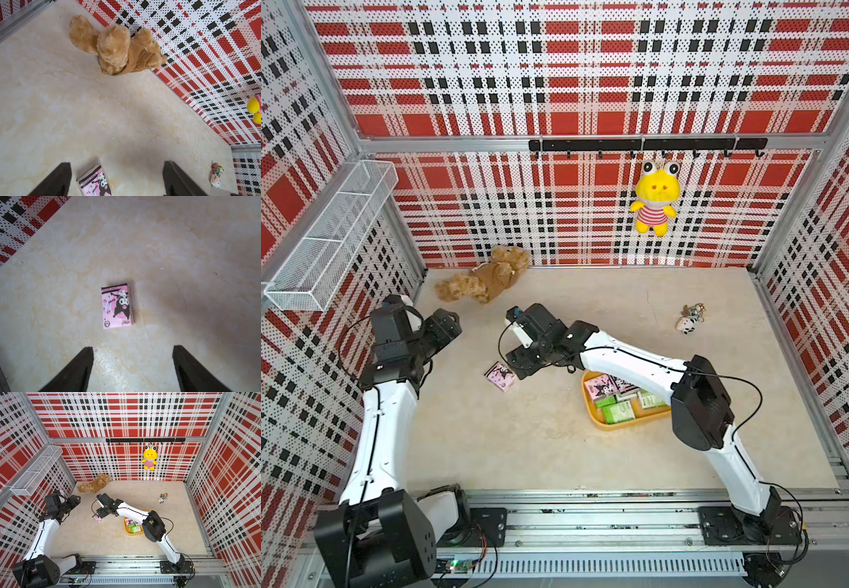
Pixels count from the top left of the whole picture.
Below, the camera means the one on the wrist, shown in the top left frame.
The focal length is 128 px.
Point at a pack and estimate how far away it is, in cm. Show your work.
Pixel: (96, 189)
Edge pixels: (83, 195), (108, 184)
Size in the image = √((108 - 83)² + (195 - 184)²) = 27 px
Real size ≈ 5.4 cm
Depth = focal length · real size / size in the image = 128 · 5.4 / 27 = 25.6 cm
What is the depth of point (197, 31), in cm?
42.5
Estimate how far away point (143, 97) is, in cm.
47.4
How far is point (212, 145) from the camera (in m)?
0.671
